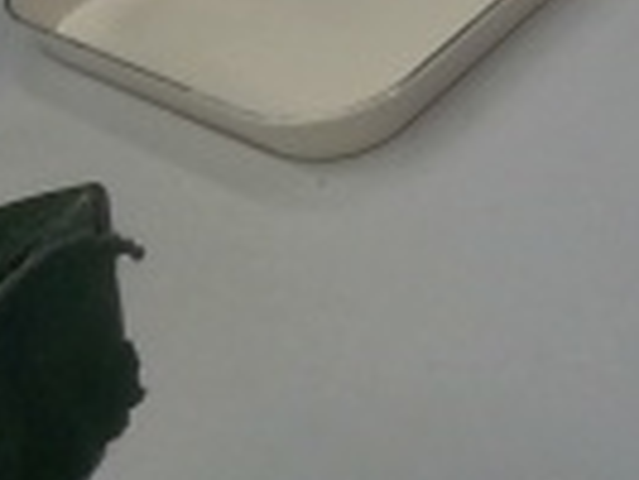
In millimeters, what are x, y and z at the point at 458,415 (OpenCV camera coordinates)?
(28, 34, 204)

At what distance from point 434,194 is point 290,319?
0.047 meters

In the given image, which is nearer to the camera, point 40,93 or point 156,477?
point 156,477

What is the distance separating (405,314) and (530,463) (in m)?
0.047

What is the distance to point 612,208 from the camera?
0.764 ft

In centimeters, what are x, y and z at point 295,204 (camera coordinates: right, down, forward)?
(-0.5, -0.9, 26.0)

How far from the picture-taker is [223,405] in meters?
0.221

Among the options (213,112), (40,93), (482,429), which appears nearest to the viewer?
(482,429)

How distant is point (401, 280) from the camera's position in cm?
23.3

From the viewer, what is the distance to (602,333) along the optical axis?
20.9 centimetres

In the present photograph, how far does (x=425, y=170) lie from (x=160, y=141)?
0.247 feet

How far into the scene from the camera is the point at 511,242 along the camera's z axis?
0.766 feet

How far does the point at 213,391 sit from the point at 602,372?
0.261 ft

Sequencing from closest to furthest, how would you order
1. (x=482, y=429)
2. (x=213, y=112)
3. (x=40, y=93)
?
(x=482, y=429) < (x=213, y=112) < (x=40, y=93)

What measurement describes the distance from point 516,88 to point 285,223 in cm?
7.2

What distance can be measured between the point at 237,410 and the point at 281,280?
0.035 m

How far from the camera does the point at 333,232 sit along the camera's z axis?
9.85 inches

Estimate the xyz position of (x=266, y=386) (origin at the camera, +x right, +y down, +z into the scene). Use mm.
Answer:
(-10, 30, 221)

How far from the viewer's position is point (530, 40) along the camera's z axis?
0.944ft

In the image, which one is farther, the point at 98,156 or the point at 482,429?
the point at 98,156

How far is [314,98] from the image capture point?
286 mm

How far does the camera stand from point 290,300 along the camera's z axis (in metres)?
0.237
